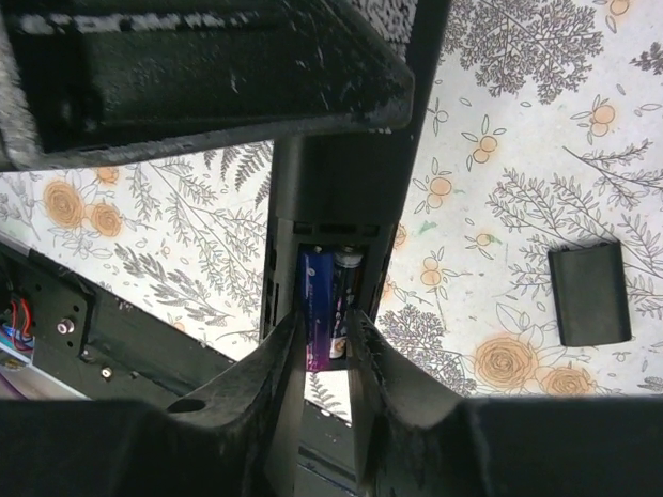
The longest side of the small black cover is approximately 60 mm.
